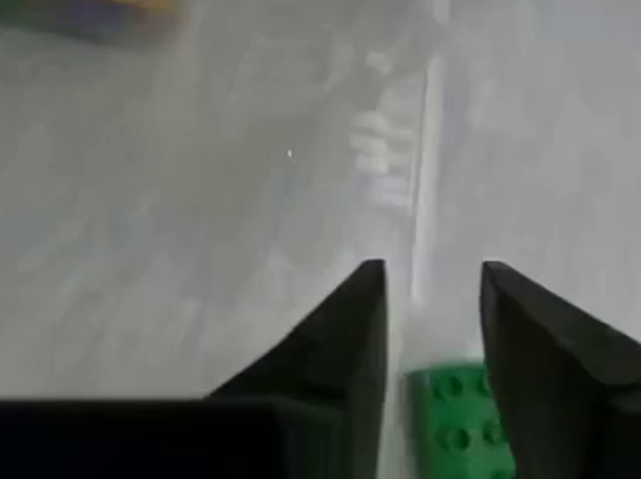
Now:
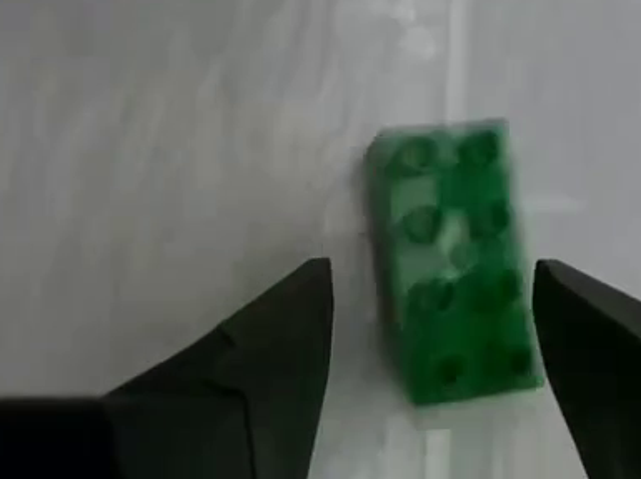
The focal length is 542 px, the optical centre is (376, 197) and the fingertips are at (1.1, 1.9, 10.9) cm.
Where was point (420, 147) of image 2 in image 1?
[449, 382]
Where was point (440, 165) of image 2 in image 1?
[464, 395]
